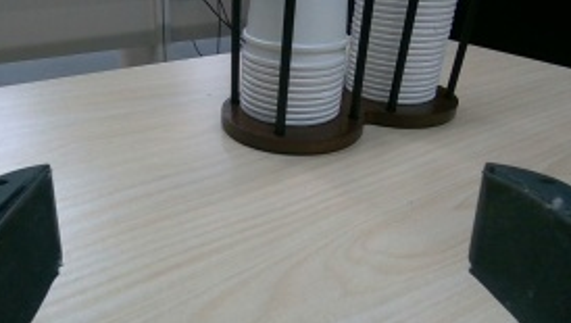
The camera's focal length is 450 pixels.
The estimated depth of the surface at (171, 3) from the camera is 1654 mm.
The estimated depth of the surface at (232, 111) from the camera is 334 mm.
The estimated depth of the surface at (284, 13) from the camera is 266 mm.
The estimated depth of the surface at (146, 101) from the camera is 374 mm.
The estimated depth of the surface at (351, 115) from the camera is 336 mm.
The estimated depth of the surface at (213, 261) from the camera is 207 mm.
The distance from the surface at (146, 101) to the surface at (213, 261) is 212 mm.
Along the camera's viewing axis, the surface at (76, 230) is 216 mm out.
